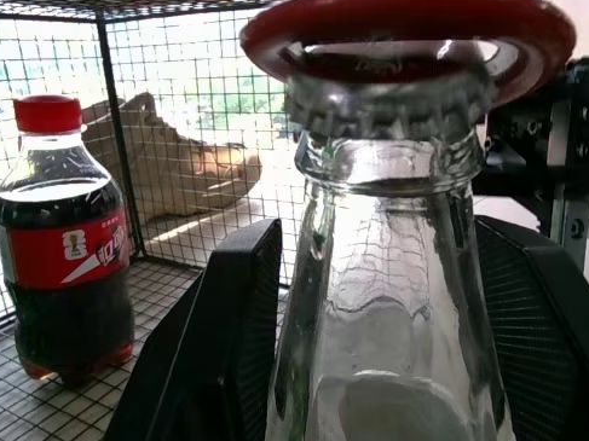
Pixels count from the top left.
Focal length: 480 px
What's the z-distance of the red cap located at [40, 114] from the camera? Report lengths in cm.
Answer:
The depth is 22.2 centimetres.
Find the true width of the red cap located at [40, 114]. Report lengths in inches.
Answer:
0.7 inches or so.
